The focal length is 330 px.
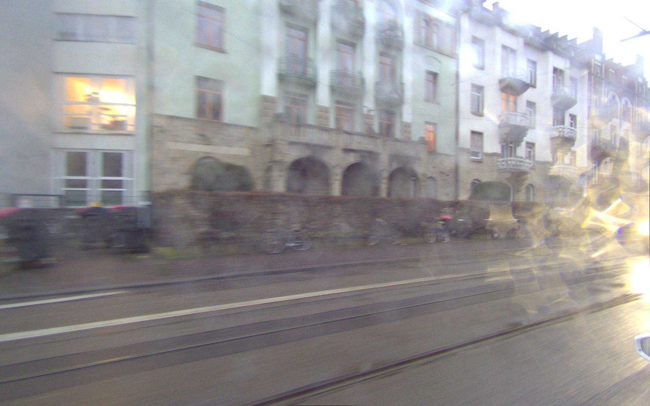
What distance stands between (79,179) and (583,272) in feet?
76.8

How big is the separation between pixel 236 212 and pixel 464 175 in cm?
1943

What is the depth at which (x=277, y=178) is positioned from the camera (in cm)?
1551

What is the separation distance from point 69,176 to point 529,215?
25253 mm

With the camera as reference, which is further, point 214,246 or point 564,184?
point 564,184

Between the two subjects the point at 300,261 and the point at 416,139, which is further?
the point at 416,139

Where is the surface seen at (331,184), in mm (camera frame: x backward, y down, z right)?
(-17014, -1044, 226)

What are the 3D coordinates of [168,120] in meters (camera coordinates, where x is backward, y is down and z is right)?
(-14.96, -3.68, -7.13)

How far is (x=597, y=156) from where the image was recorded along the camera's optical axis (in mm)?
36315

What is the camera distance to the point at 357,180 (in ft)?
64.4

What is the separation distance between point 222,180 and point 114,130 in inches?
372

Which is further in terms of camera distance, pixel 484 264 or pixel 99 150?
pixel 99 150

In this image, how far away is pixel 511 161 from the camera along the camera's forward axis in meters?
26.0

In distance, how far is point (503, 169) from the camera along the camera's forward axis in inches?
1030

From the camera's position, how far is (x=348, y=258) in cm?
968

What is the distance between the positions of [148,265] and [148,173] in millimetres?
7558

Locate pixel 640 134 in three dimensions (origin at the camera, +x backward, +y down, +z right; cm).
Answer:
(-4207, -859, 3950)

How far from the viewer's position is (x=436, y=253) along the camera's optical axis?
1123cm

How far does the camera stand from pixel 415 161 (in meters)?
19.9

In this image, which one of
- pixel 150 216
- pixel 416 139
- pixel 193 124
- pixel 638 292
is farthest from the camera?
pixel 416 139

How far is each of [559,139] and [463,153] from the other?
46.1ft

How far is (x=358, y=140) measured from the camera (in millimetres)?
17636

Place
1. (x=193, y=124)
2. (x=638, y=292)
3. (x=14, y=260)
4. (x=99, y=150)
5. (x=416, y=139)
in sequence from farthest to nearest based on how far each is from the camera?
(x=416, y=139) → (x=99, y=150) → (x=193, y=124) → (x=14, y=260) → (x=638, y=292)
